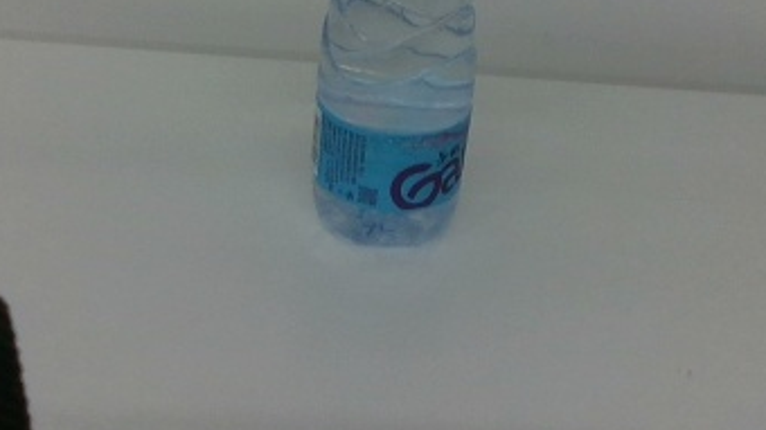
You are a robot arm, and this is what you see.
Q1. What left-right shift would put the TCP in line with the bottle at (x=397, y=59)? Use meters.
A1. 0.001 m left

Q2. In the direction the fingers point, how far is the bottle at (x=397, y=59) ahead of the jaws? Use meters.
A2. Roughly 0.270 m

